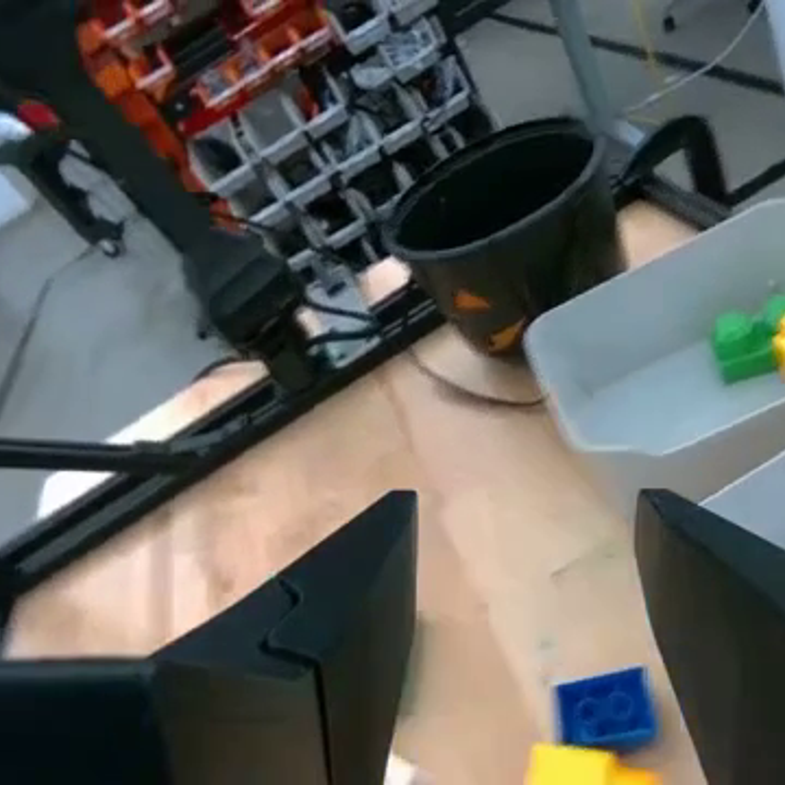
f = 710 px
Question: lateral/vertical alignment correction for the blue block
Answer: Right 62 mm, down 209 mm.

Question: gripper pushed 90 mm where it points... still short of the blue block?
Answer: Yes.

